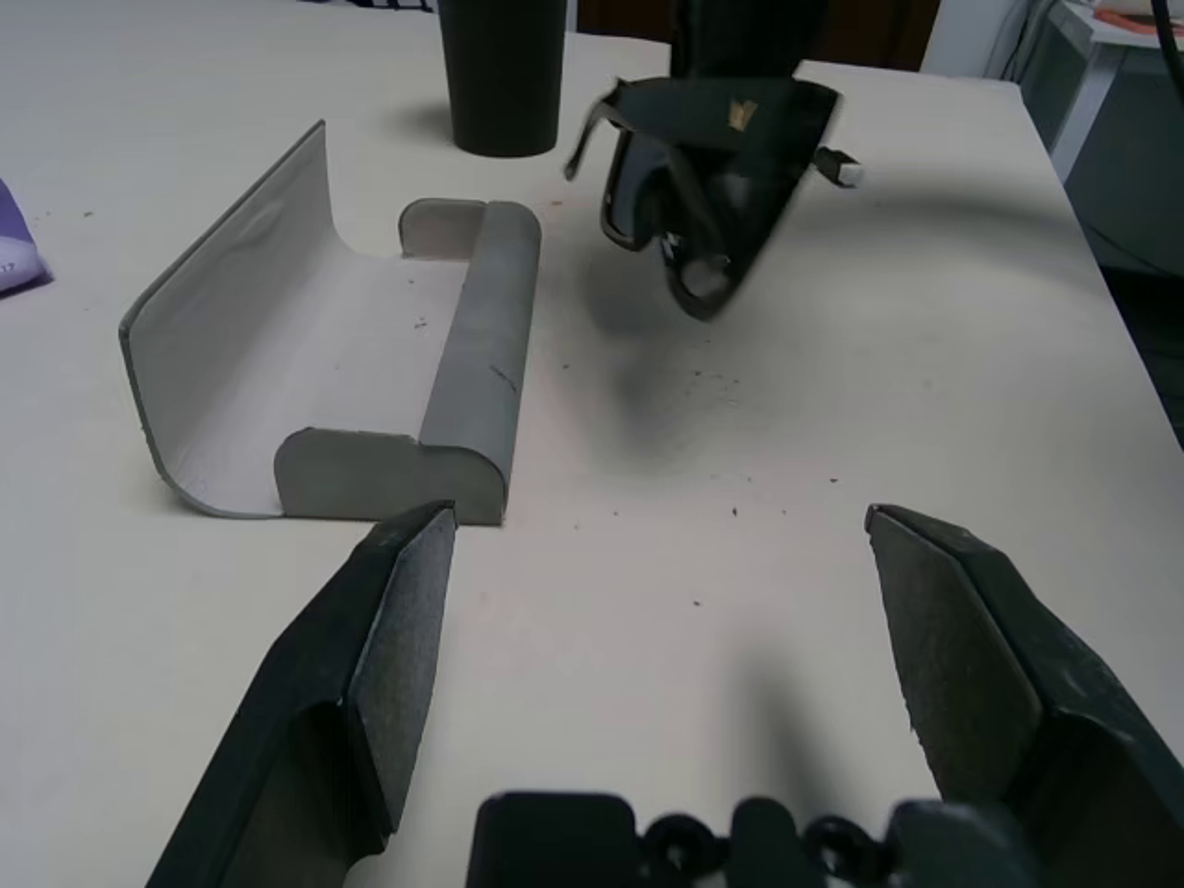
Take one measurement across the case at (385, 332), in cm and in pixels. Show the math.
True span ≈ 9.9 cm
Edges: (137, 302), (526, 350)
Span in the image = √((526 − 137)² + (350 − 302)²) = 392 px
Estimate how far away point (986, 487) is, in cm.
20.2
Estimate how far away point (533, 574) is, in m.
0.172
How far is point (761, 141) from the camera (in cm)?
17.2
